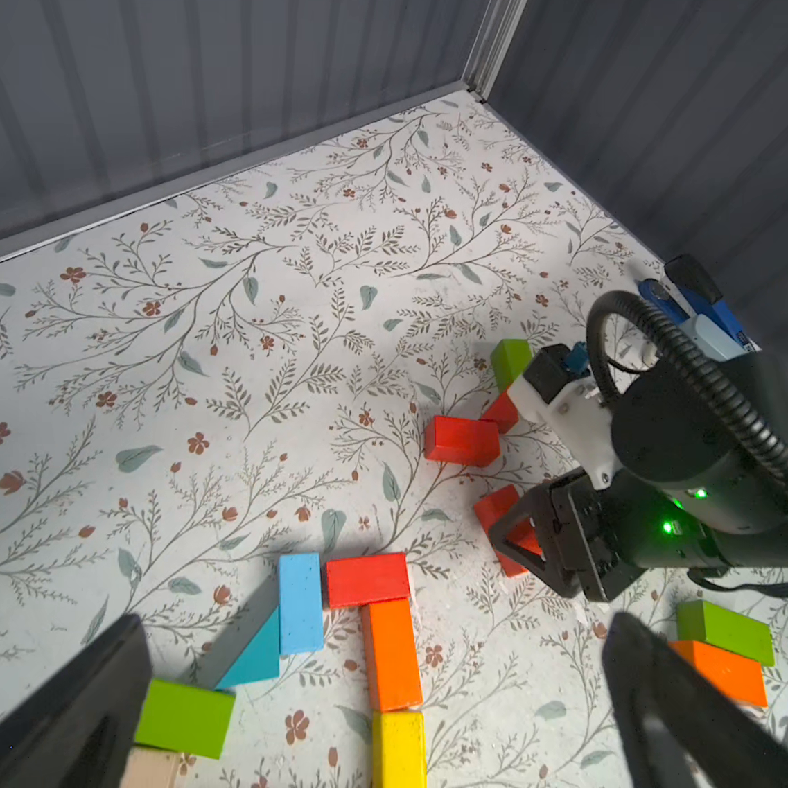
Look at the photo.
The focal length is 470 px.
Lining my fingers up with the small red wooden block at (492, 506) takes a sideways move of 3.8 inches right.
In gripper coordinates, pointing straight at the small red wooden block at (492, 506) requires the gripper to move down.
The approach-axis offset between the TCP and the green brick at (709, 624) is 7.2 inches.
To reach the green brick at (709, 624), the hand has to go right.
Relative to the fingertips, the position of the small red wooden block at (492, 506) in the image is higher.
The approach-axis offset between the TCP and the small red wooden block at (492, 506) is 9.2 inches.
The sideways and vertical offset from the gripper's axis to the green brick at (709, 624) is 10.5 inches right and 9.8 inches down.
